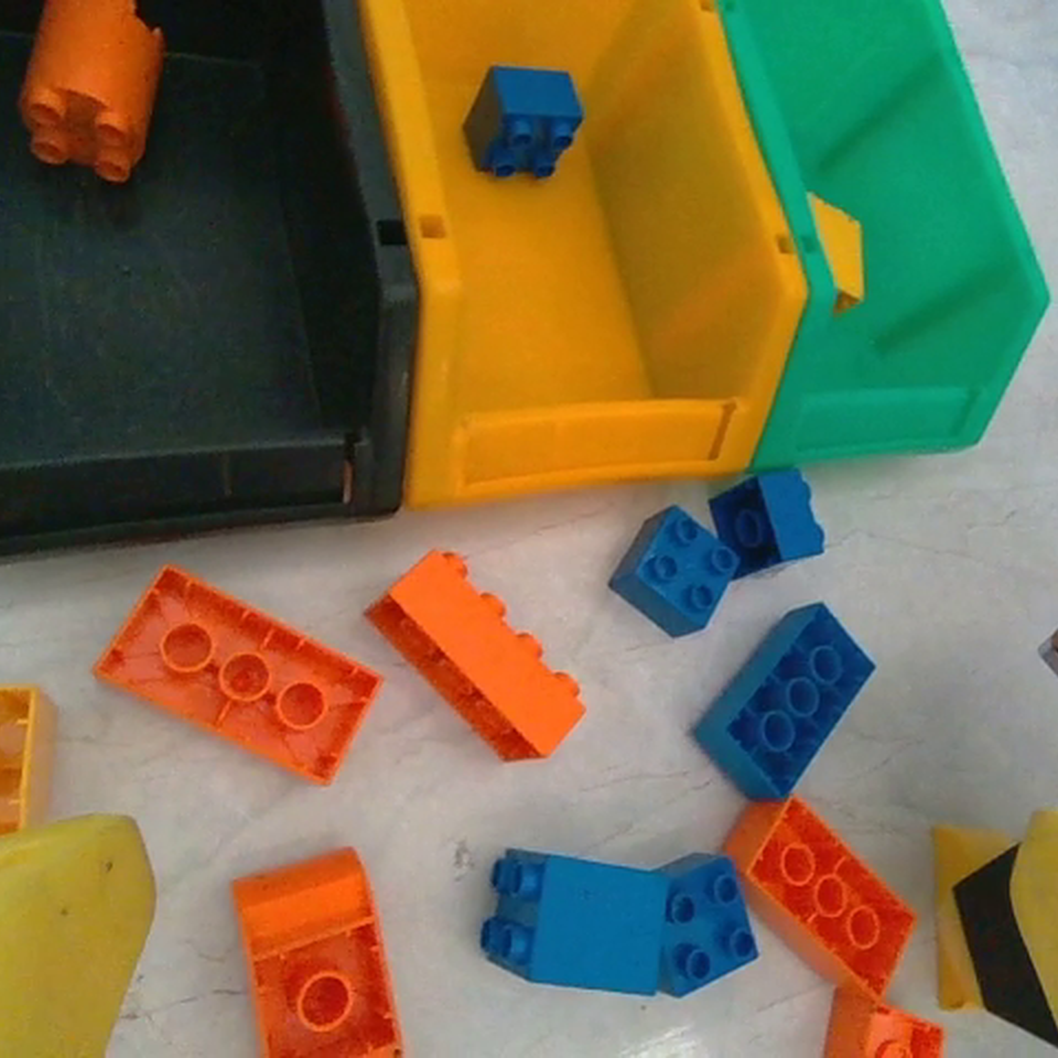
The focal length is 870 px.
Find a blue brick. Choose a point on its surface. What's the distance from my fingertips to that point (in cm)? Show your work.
Where the fingertips would meet: pixel (581, 859), depth ≈ 9.3 cm
Blue brick: pixel (527, 115), depth ≈ 29.3 cm
Forward = object depth − fingertip depth = 29.3 − 9.3 = 20.0 cm
Right of the fingertips ≈ -1.6 cm
Down from the fingertips ≈ -17.7 cm
Total distance = √(forward² + right² + down²) = √(20.0² + (-1.6)² + (-17.7)²) = 26.8 cm
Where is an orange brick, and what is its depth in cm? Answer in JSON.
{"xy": [91, 91], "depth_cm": 23.0}
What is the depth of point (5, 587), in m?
0.22
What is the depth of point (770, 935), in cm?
28.7
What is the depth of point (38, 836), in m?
0.08
